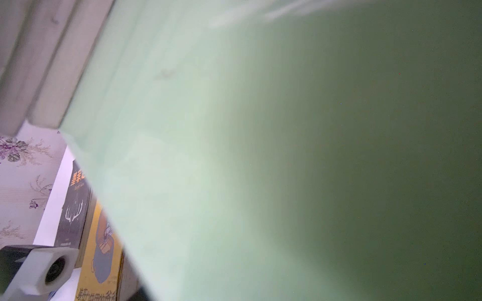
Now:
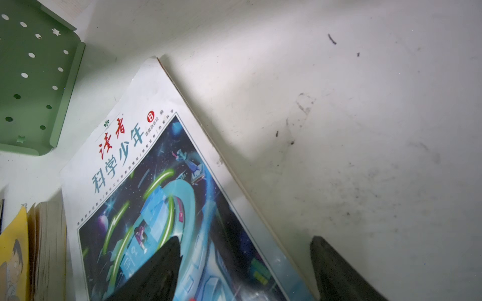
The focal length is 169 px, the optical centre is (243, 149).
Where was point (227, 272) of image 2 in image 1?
out of view
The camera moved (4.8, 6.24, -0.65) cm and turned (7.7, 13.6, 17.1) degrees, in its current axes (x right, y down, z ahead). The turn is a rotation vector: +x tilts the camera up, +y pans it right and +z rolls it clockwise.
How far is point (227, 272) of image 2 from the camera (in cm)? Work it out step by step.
In image 1: out of view, so can't triangulate
Estimated depth: about 10.6 cm
